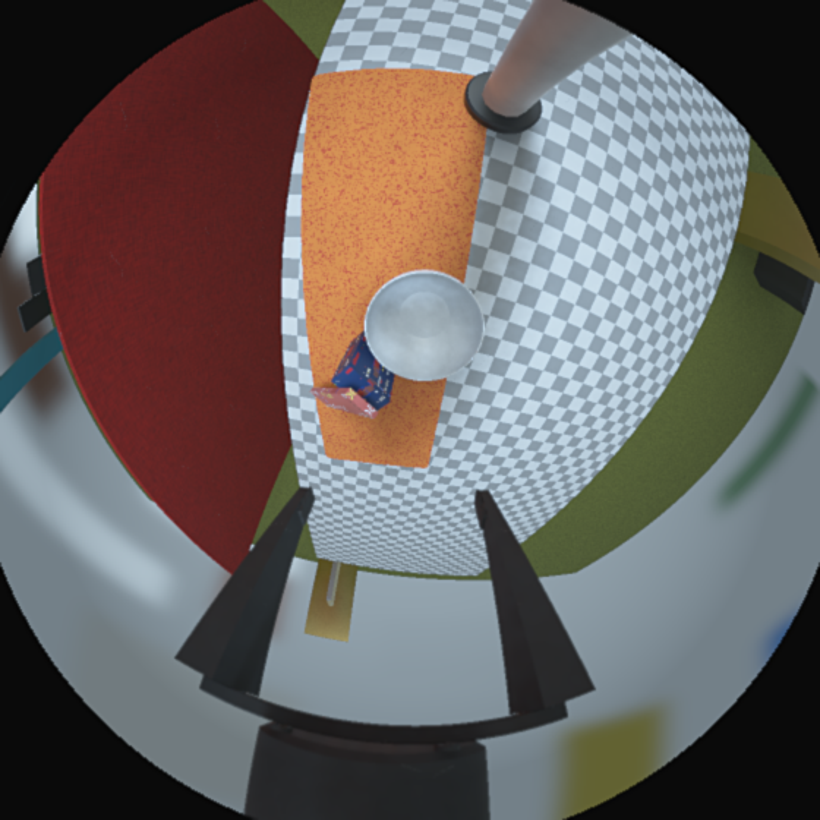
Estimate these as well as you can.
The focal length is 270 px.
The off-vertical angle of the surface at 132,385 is 0 degrees.
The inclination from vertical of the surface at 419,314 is 90 degrees.
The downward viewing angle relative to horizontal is 50 degrees.
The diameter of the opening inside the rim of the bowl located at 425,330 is 5.4 in.
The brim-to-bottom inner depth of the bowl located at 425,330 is 2.0 in.
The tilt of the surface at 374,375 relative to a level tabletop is 89 degrees.
